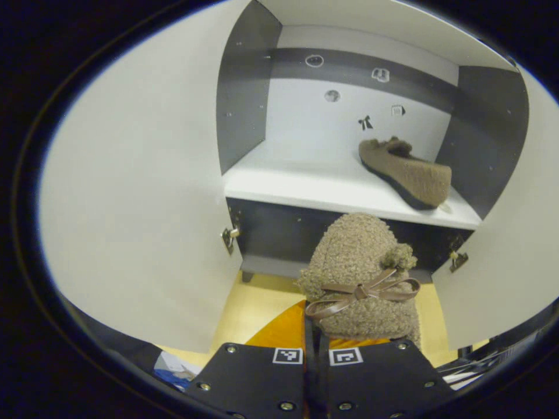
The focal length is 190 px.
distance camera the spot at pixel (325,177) 37.0 cm
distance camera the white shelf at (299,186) 34.7 cm
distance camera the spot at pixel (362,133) 44.6 cm
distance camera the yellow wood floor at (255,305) 52.6 cm
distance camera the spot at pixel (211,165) 28.0 cm
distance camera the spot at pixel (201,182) 26.4 cm
